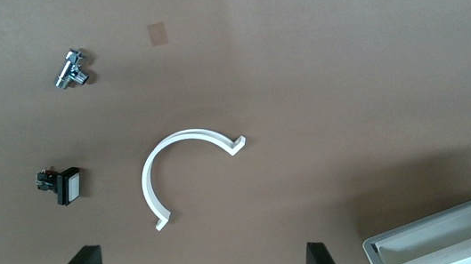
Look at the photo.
### Give the depth of the white curved clip at (x=158, y=150) relative to the camera. I need it in inches.
The camera sees the white curved clip at (x=158, y=150) at a depth of 19.9 inches.

### aim check on the white curved clip at (x=158, y=150), tolerance 2 inches
no

